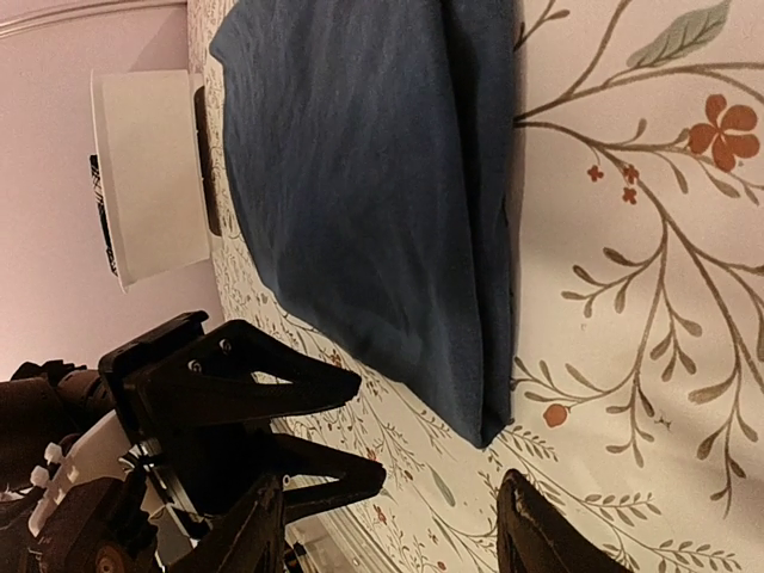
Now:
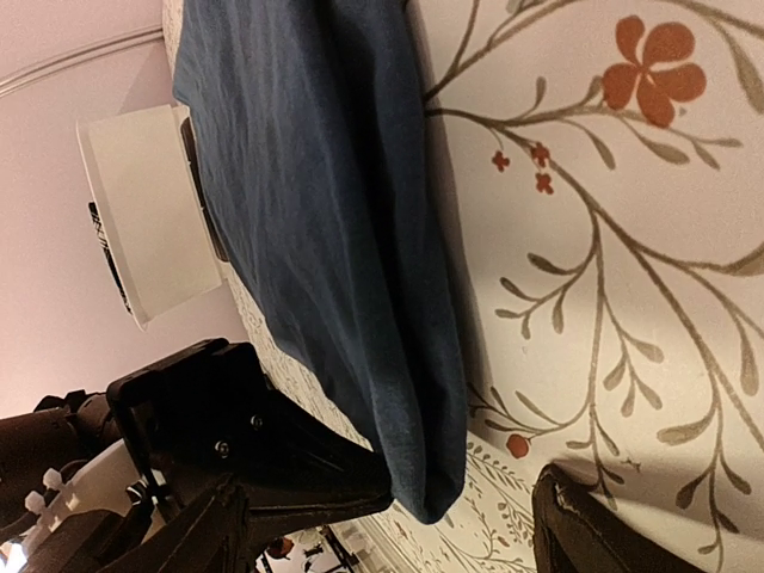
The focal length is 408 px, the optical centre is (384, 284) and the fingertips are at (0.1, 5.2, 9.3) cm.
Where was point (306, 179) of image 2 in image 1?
[401, 152]
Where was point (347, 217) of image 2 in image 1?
[450, 189]
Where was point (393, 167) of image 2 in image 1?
[484, 159]
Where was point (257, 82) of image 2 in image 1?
[347, 59]
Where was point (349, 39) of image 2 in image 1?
[462, 51]
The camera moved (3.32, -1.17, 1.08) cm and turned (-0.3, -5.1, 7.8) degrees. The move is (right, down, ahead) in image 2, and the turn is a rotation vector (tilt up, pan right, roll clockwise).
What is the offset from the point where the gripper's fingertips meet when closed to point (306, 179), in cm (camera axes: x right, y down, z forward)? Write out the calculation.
Same point in image 1: (401, 152)
Lens distortion: small
With the camera's turn undone = (401, 152) rotated by (0.3, 5.1, -7.8) degrees = (419, 145)
Disparity in x = 419 - 306 = 113 px
Pixels from centre = 419 - 384 = 35 px
Depth = (focal length * move right - pixels from centre * move ahead) / disparity = (408 * 3.32 - 35 * 1.08) / 113 = (1354.56 - 37.8) / 113 = 1316.76 / 113 = 11.7 cm
Right of the camera = (x - centre x) * depth / focal length = (306 - 384) * 11.7 / 408 = -2.2 cm
Down from the camera = (y - centre y) * depth / focal length = (179 - 284) * 11.7 / 408 = -3.0 cm
From the fingertips = (right, down, depth) - fingertips = (-2.2, -3.0, 11.7) - (0.1, 5.2, 9.3) = (-2.3, -8.2, 2.4) cm
Between the fingers? no
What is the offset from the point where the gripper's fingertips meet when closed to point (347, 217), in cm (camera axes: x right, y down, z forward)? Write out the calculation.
Same point in image 1: (450, 189)
Lens distortion: small
With the camera's turn undone = (450, 189) rotated by (0.3, 5.1, -7.8) degrees = (474, 174)
Disparity in x = 474 - 347 = 127 px
Pixels from centre = 474 - 384 = 90 px
Depth = (focal length * move right - pixels from centre * move ahead) / disparity = (408 * 3.32 - 90 * 1.08) / 127 = (1354.56 - 97.2) / 127 = 1257.36 / 127 = 9.9 cm
Right of the camera = (x - centre x) * depth / focal length = (347 - 384) * 9.9 / 408 = -0.9 cm
Down from the camera = (y - centre y) * depth / focal length = (217 - 284) * 9.9 / 408 = -1.6 cm
From the fingertips = (right, down, depth) - fingertips = (-0.9, -1.6, 9.9) - (0.1, 5.2, 9.3) = (-1.0, -6.8, 0.6) cm
Between the fingers? no
